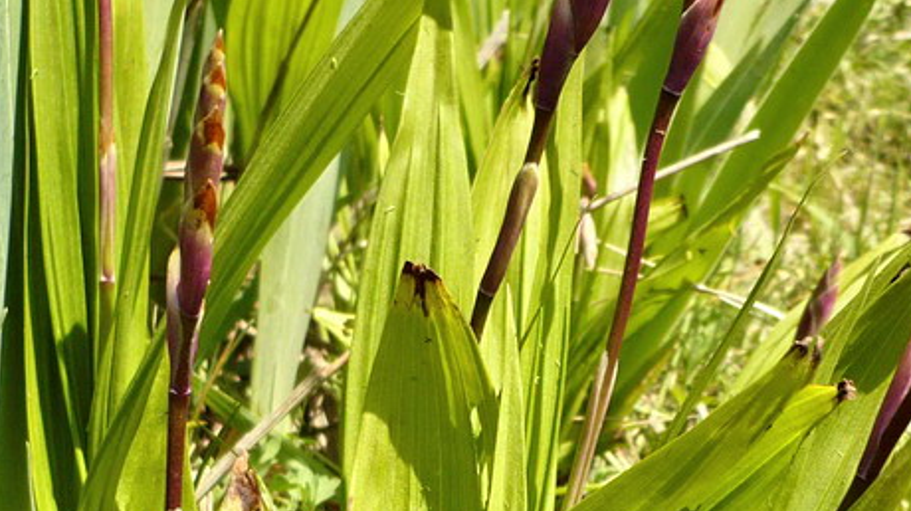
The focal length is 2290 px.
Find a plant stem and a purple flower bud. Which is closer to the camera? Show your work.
Plant stem: at (622, 302), depth ≈ 72.9 cm
Purple flower bud: at (202, 185), depth ≈ 62.1 cm
Comparison: 62.1 < 72.9
Closer: purple flower bud
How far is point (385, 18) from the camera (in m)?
0.729
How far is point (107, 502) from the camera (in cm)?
71.1
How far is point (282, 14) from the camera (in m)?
0.926
